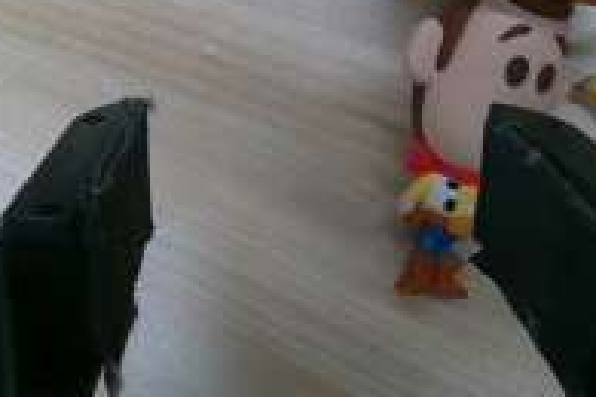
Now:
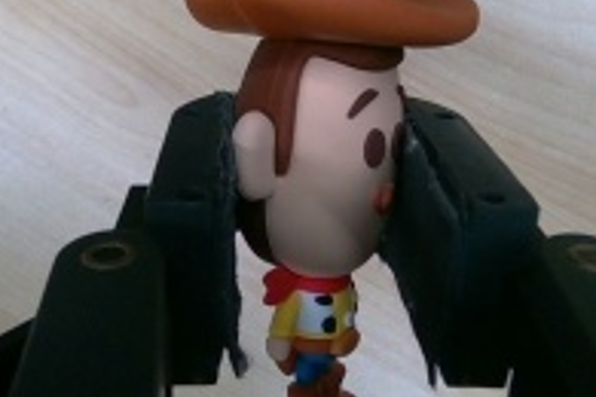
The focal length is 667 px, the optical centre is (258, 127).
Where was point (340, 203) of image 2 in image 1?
moved
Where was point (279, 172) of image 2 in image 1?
moved
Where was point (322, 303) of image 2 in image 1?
moved
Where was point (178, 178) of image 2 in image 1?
on the gripper
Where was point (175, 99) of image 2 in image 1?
out of view
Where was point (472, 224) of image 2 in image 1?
on the gripper
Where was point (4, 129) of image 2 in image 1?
out of view
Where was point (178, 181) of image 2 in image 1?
on the gripper
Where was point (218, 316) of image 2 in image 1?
on the gripper
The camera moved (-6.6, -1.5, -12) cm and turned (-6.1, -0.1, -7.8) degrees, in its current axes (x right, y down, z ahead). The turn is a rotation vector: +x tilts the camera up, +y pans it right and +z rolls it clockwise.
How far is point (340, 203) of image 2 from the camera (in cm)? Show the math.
Match in image 1: it moved, so can't triangulate
Depth by eye ≈ 9.1 cm
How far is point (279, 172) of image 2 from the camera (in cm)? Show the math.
Match in image 1: it moved, so can't triangulate
Depth by eye ≈ 9.1 cm
